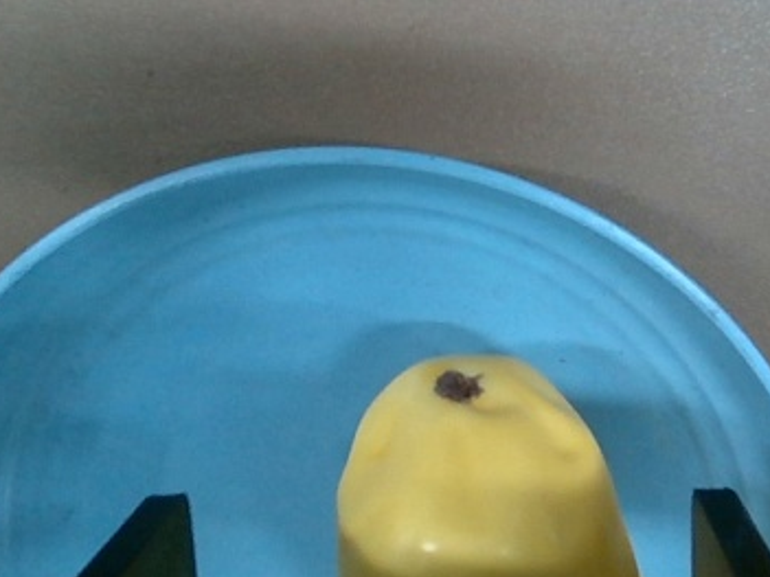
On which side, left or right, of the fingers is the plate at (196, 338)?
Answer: Left.
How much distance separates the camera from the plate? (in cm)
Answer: 17.7 cm.
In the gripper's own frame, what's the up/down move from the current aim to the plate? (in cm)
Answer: Up: 3.1 cm.
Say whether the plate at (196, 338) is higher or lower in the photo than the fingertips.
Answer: Higher.
